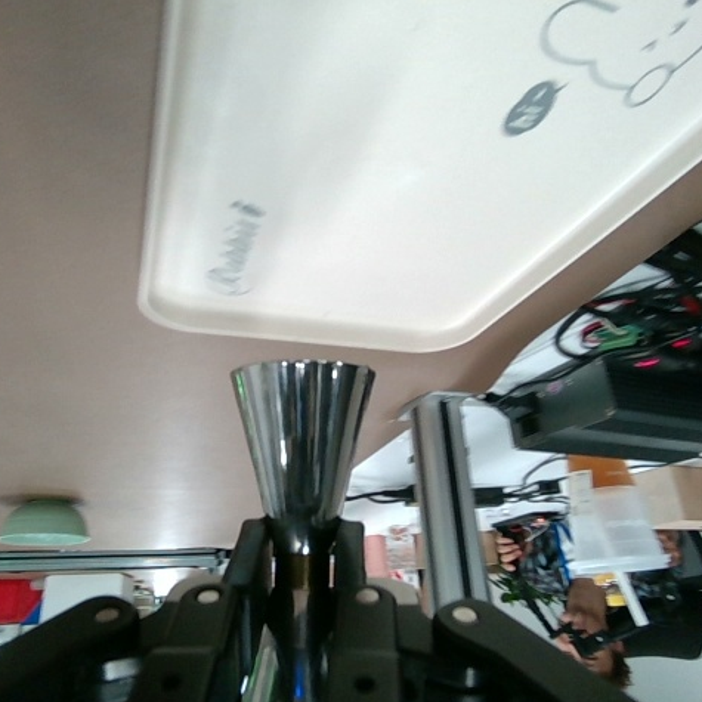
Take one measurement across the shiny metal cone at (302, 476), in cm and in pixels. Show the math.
Actual span ≈ 5.0 cm
Endpoints: (302, 361), (302, 553)
Span in the image = 553 - 361 = 192 px
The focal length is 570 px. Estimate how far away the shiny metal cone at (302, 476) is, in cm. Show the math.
Distance from the camera = focal length · actual span / span in the image = 570 · 5.0 / 192 = 14.8 cm
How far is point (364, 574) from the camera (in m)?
0.132
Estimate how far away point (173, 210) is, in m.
0.272
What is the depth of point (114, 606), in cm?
11.2
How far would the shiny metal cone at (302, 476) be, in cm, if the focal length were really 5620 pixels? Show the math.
Distance from the camera = focal length · actual span / span in the image = 5620 · 5.0 / 192 = 146.4 cm
